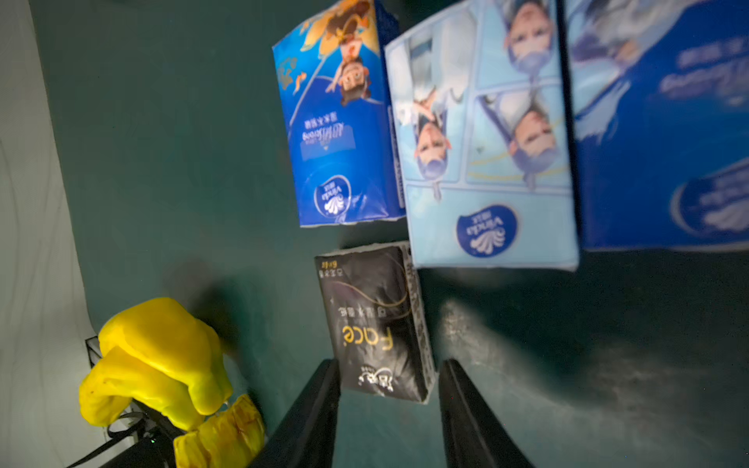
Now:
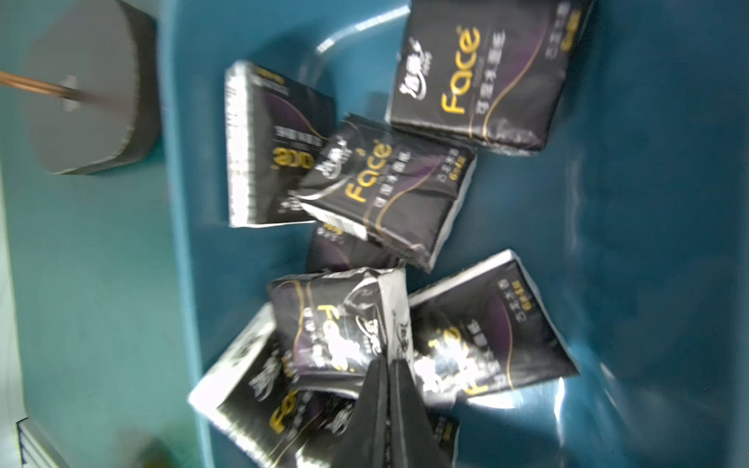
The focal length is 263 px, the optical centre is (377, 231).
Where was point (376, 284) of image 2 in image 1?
moved
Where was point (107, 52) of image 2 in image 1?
out of view
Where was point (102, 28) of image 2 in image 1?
out of view
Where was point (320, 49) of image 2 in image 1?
out of view
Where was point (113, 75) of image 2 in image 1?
out of view
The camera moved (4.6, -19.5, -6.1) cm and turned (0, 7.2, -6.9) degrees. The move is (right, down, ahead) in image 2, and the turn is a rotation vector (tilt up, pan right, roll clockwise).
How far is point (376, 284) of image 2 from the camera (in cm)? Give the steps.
Match in image 1: it moved, so can't triangulate
Depth by eye ≈ 9.1 cm
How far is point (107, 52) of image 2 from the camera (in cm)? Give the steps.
Match in image 1: out of view, so can't triangulate
Depth by eye ≈ 21.5 cm
